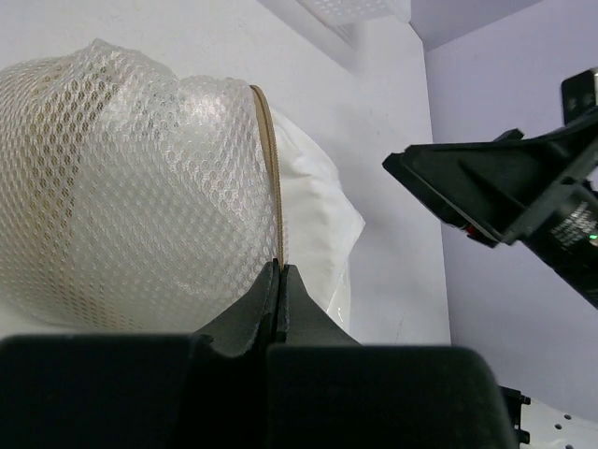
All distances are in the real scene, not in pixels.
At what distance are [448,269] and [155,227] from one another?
2.474 ft

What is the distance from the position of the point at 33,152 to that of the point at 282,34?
355 mm

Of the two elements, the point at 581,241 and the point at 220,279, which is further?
the point at 581,241

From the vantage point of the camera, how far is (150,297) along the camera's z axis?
0.165 metres

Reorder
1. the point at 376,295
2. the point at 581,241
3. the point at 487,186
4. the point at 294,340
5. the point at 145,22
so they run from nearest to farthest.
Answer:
the point at 294,340 → the point at 487,186 → the point at 581,241 → the point at 145,22 → the point at 376,295

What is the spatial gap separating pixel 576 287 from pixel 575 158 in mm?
116

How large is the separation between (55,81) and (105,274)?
0.081 m

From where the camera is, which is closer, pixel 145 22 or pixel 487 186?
pixel 487 186

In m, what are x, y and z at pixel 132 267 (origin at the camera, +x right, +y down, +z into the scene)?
(-0.072, 0.017, 0.158)

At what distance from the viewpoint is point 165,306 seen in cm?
16.7

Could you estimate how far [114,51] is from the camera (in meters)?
0.150

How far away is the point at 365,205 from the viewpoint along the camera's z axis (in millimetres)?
524

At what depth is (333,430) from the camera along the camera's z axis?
2.9cm

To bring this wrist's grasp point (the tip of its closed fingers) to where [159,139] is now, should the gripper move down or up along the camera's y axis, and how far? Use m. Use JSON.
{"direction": "up", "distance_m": 0.053}

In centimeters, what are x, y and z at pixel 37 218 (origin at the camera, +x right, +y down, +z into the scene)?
(-10.7, -0.3, 14.9)

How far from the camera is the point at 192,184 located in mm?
152

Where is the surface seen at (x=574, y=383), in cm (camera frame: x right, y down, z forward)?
(48.6, 27.6, 63.6)

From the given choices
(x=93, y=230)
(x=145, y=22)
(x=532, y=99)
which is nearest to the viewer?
(x=93, y=230)

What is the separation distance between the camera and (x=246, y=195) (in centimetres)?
15.5

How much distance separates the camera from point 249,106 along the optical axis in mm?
164

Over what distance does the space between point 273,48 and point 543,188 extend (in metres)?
0.314

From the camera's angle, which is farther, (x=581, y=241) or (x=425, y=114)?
(x=425, y=114)

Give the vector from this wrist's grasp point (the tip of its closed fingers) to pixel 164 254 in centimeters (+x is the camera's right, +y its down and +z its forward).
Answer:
(-5.1, -0.6, 0.8)

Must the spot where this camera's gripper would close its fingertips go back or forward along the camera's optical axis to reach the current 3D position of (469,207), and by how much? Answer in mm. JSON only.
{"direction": "forward", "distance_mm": 76}

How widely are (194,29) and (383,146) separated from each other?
14.37 inches

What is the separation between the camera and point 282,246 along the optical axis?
15.4 centimetres

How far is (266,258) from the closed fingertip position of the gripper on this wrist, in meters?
0.010
